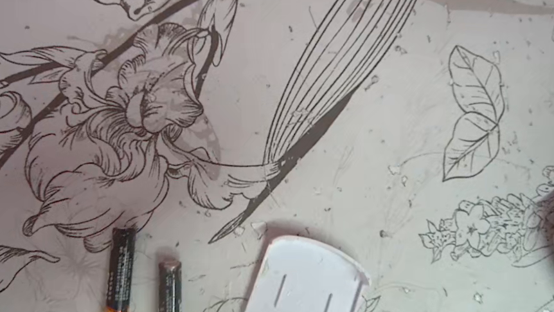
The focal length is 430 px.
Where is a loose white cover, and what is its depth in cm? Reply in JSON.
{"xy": [306, 296], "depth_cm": 19.9}
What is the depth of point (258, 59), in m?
0.21
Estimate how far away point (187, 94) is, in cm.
20.7
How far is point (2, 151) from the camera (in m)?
0.20
